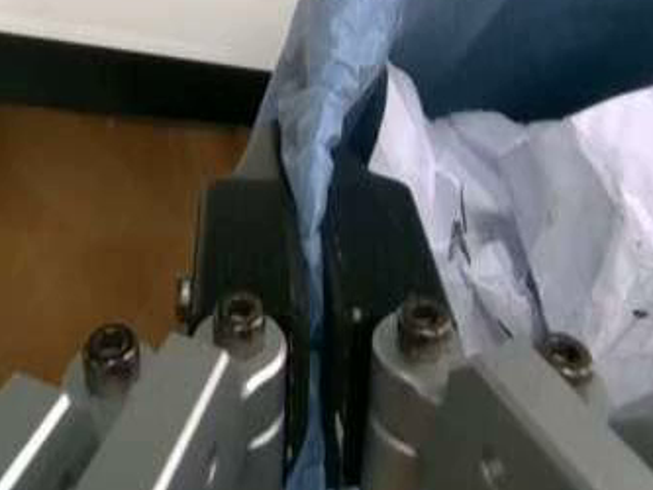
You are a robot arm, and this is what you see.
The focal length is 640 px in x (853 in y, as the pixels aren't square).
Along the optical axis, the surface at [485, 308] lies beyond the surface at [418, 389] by 8.3 centimetres.
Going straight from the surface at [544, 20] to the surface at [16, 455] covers 17.5 centimetres.
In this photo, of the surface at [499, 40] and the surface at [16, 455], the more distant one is the surface at [499, 40].
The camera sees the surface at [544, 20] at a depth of 19.6 centimetres.
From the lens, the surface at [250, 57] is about 22.3 centimetres away.
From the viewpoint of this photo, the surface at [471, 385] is 8.0 centimetres away.
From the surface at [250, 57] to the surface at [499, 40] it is 8.4 centimetres.
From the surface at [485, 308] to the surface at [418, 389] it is 8.7 centimetres.
